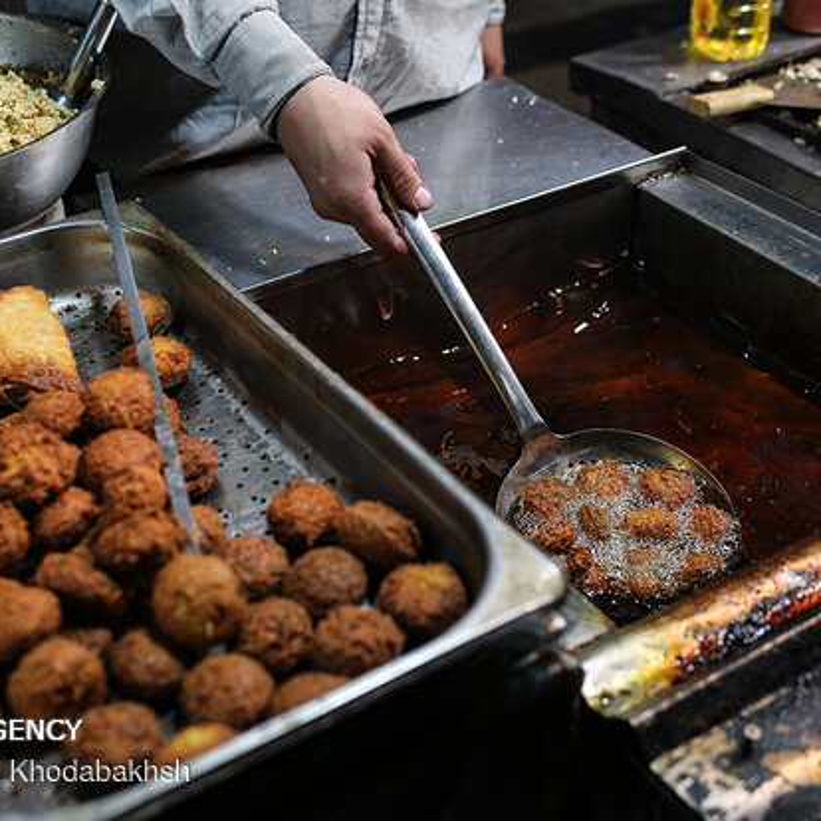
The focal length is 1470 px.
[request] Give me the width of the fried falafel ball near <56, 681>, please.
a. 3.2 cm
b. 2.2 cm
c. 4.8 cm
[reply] c
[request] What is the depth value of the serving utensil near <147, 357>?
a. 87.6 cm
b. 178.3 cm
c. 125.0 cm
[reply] a
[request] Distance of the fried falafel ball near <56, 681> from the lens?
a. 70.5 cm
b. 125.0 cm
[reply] a
